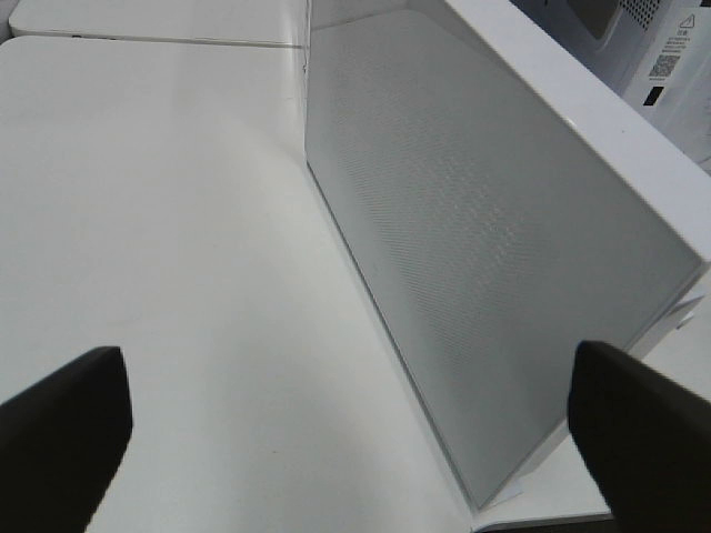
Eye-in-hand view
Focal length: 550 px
i need the depth for pixel x=41, y=448
Use mm. Reply in plain English.
Pixel x=41, y=448 has a depth from the camera of 88 millimeters.
What's the camera's distance to pixel x=38, y=133, in mm? Reply in plain English.
Pixel x=38, y=133 appears at a camera distance of 542 millimeters.
need distance pixel x=138, y=348 to pixel x=248, y=272
Use mm. Reply in plain English.
The real-world distance between pixel x=138, y=348 and pixel x=248, y=272 is approximately 101 millimeters.
how far away is pixel x=338, y=29 from the camera in this shot
Use mm. Reply in plain English.
Pixel x=338, y=29 is at a depth of 391 millimeters.
